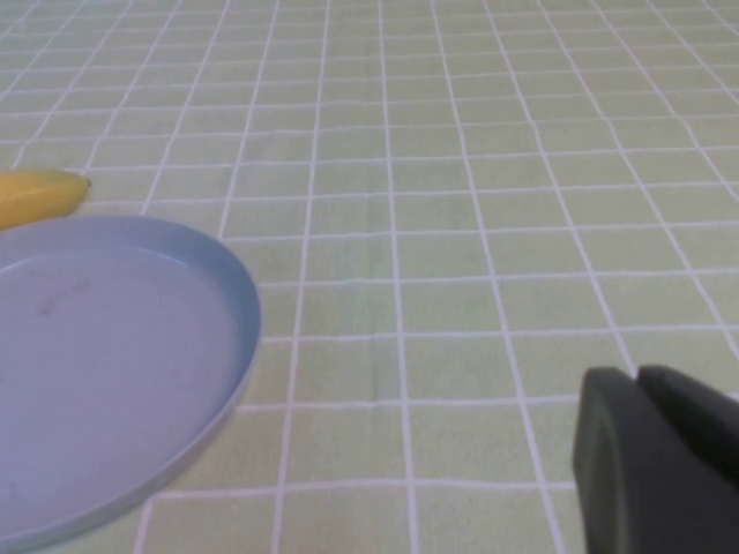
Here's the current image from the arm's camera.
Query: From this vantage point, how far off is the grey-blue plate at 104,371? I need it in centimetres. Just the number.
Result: 31.2
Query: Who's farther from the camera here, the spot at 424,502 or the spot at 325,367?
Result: spot at 325,367
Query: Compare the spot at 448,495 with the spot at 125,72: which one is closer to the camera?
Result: spot at 448,495
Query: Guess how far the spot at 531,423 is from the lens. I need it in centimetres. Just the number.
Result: 28.4
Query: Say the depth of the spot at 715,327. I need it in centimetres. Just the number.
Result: 32.2
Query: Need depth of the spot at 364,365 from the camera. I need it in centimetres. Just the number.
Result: 31.1
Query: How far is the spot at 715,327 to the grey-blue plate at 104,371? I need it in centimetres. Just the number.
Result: 27.6
